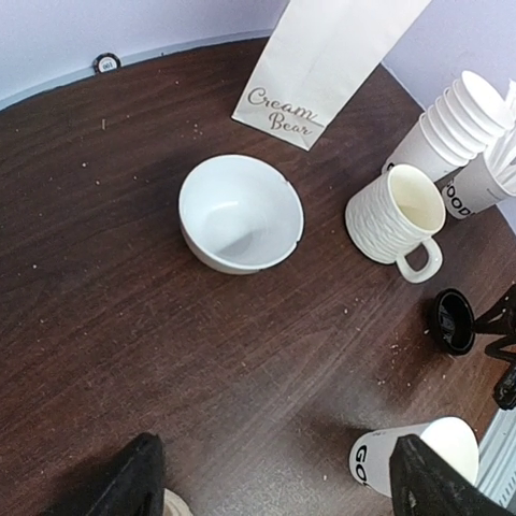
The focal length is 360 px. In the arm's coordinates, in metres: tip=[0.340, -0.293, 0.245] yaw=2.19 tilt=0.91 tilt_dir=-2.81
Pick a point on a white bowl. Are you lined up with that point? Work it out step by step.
White bowl: pixel (240, 209)
Going straight down, the gripper lands at: (185, 431)
Error right in the image ≈ 0.033 m
Error up in the image ≈ 0.220 m
Image right, in the arm's axes = (cos(yaw), sin(yaw)) = (cos(2.19), sin(2.19)) = (-0.580, 0.814)
Image up, in the arm's axes = (-sin(yaw), cos(yaw)) = (-0.814, -0.580)
Move = error right * image right + error up * image up = 0.033 * (-0.580, 0.814) + 0.220 * (-0.814, -0.580) = (-0.198, -0.101) m
Target = tip + move = (0.340, -0.293) + (-0.198, -0.101) = (0.142, -0.394) m
Length of the move = sqrt((-0.198)^2 + (-0.101)^2) = 0.222 m
Lined up (within 0.02 m)? 0.222 >= 0.02, so no
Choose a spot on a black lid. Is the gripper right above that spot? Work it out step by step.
Black lid: pixel (450, 314)
Going straight down, the gripper lands at: (185, 431)
Error right in the image ≈ 0.334 m
Error up in the image ≈ 0.144 m
Image right, in the arm's axes = (cos(yaw), sin(yaw)) = (cos(2.19), sin(2.19)) = (-0.580, 0.814)
Image up, in the arm's axes = (-sin(yaw), cos(yaw)) = (-0.814, -0.580)
Move = error right * image right + error up * image up = 0.334 * (-0.580, 0.814) + 0.144 * (-0.814, -0.580) = (-0.311, 0.188) m
Target = tip + move = (0.340, -0.293) + (-0.311, 0.188) = (0.029, -0.105) m
Length of the move = sqrt((-0.311)^2 + 0.188^2) = 0.363 m
Lined up (within 0.02 m)? 0.363 >= 0.02, so no
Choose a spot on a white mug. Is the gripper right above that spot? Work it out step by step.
White mug: pixel (396, 215)
Going straight down, the gripper lands at: (185, 431)
Error right in the image ≈ 0.188 m
Error up in the image ≈ 0.217 m
Image right, in the arm's axes = (cos(yaw), sin(yaw)) = (cos(2.19), sin(2.19)) = (-0.580, 0.814)
Image up, in the arm's axes = (-sin(yaw), cos(yaw)) = (-0.814, -0.580)
Move = error right * image right + error up * image up = 0.188 * (-0.580, 0.814) + 0.217 * (-0.814, -0.580) = (-0.286, 0.027) m
Target = tip + move = (0.340, -0.293) + (-0.286, 0.027) = (0.054, -0.266) m
Length of the move = sqrt((-0.286)^2 + 0.027^2) = 0.287 m
Lined up (within 0.02 m)? 0.287 >= 0.02, so no
